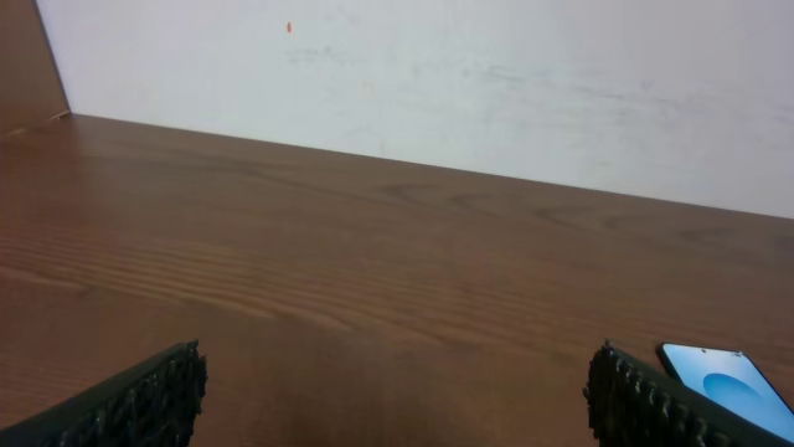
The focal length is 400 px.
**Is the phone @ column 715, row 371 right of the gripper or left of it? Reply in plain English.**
To line up with the phone @ column 715, row 371, the gripper must shift right.

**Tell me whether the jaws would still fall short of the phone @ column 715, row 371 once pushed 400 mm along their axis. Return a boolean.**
False

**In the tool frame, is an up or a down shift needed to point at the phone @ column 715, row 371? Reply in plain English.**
For pointing at the phone @ column 715, row 371, the required vertical shift in the gripper's frame is down.

